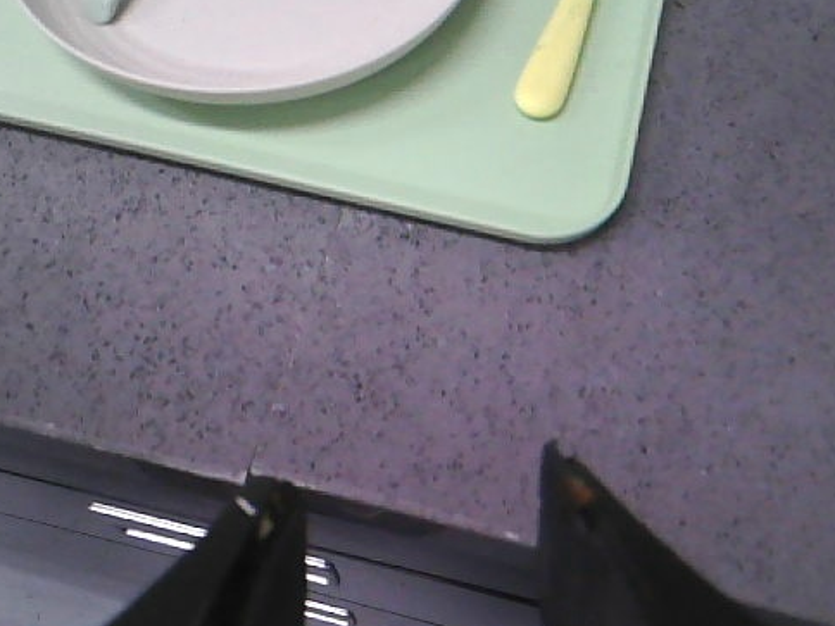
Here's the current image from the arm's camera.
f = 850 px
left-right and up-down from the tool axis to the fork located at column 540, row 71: Right: 57 mm, up: 34 mm.
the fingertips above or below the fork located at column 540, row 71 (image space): Below.
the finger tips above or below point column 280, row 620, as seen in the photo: Above.
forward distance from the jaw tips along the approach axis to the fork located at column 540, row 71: 292 mm.
